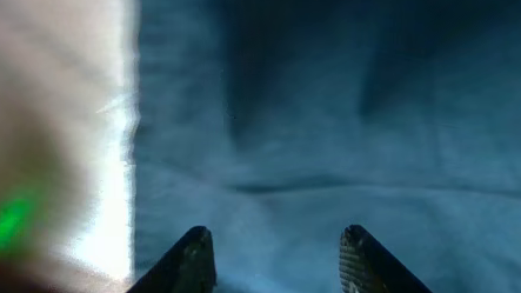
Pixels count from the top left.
**Question:** Tell me if the tool tip is pointed at the grey garment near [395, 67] with no more than 1 in of miss.
**Answer:** no

**Question:** Please estimate how far the grey garment lies ahead of the gripper tips along its pointing axis. [inches]
**Answer:** approx. 1.6 in

